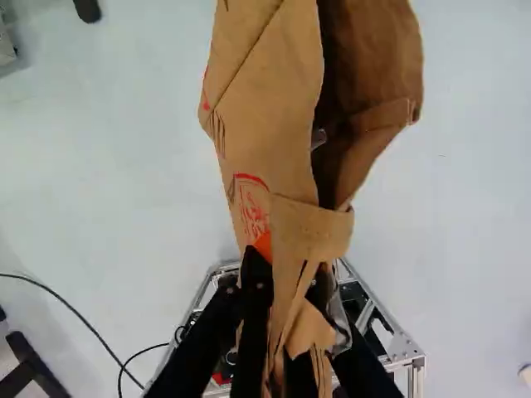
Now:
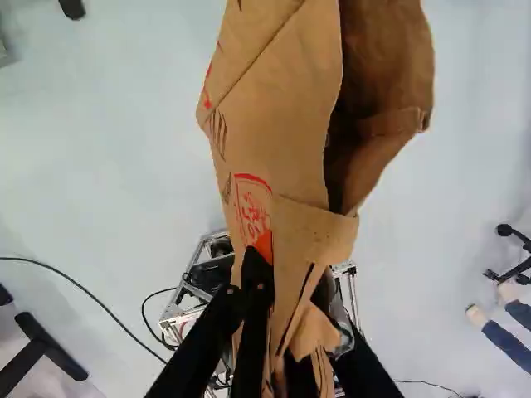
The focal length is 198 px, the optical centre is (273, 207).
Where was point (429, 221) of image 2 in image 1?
[487, 264]
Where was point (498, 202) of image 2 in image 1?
out of view
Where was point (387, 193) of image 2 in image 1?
[436, 227]
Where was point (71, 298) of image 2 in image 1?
[65, 324]
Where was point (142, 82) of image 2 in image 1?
[156, 91]
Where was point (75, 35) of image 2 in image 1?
[88, 39]
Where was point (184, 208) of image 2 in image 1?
[193, 233]
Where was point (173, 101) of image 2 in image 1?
[189, 113]
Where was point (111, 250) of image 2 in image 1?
[110, 275]
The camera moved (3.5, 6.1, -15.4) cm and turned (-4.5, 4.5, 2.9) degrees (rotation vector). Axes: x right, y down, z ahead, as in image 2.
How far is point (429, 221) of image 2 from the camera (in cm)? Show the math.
Same point in image 1: (487, 264)
Lens distortion: too large to triangulate
Depth by eye ≈ 116.9 cm
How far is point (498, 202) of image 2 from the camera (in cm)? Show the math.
Same point in image 1: out of view, so can't triangulate
Depth by eye ≈ 118.2 cm
